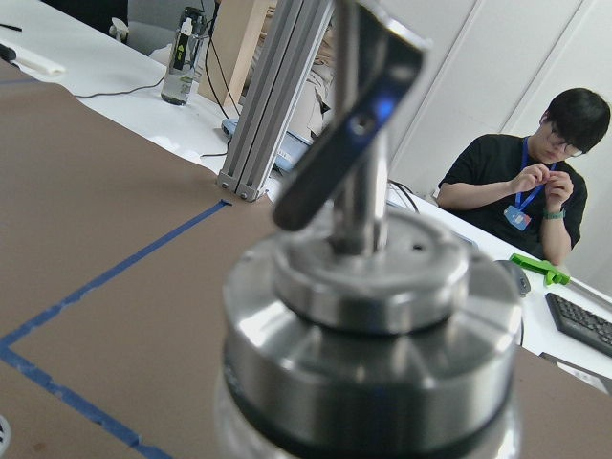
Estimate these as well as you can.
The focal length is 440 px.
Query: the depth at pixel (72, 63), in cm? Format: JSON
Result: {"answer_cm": 112.9}
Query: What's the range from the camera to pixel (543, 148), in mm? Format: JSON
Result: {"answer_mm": 1551}
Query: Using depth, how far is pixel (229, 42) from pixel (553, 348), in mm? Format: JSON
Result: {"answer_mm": 1086}
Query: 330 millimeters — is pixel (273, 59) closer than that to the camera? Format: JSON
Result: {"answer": false}
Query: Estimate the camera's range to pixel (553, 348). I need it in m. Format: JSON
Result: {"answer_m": 0.857}
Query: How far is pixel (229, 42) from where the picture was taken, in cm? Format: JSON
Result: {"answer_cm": 122.6}
